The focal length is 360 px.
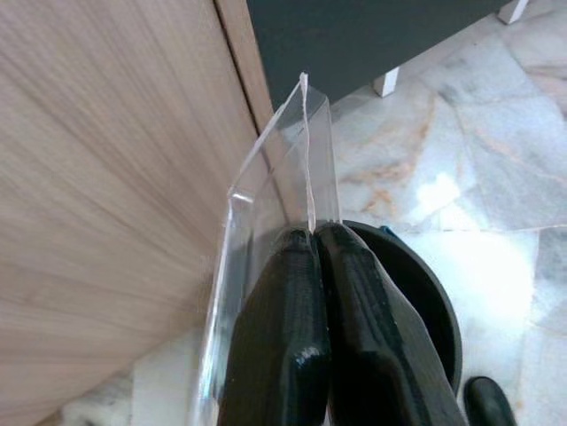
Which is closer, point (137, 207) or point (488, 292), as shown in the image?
point (137, 207)

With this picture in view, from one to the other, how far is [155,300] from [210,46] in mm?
338

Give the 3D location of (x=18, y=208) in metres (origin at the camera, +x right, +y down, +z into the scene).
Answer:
(-0.169, -0.002, 0.226)

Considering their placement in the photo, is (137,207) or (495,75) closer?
(137,207)

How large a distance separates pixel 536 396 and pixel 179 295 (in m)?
0.620

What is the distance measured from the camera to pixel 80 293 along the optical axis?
1.129 ft

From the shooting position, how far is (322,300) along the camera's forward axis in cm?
6.5

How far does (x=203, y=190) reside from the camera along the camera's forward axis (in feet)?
1.067

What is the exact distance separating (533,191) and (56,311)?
0.872 metres

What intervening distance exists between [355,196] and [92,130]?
650 mm

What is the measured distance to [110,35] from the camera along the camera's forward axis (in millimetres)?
178

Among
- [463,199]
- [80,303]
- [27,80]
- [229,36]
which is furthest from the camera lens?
[463,199]

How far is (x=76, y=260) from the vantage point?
0.301 m

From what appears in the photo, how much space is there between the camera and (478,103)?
2.851 ft

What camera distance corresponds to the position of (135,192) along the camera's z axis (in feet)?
0.905

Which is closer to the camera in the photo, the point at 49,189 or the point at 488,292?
the point at 49,189

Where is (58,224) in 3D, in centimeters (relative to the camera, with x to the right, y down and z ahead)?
(-16.3, 1.0, 25.7)

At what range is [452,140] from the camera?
32.85 inches

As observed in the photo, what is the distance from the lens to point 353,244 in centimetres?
7.6

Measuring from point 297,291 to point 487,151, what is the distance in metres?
0.895

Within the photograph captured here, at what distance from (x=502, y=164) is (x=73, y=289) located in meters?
0.845

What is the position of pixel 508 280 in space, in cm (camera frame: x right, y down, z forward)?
(43.5, 13.3, 68.8)

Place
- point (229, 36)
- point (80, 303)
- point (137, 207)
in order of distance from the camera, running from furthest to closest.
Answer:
point (80, 303) > point (137, 207) > point (229, 36)
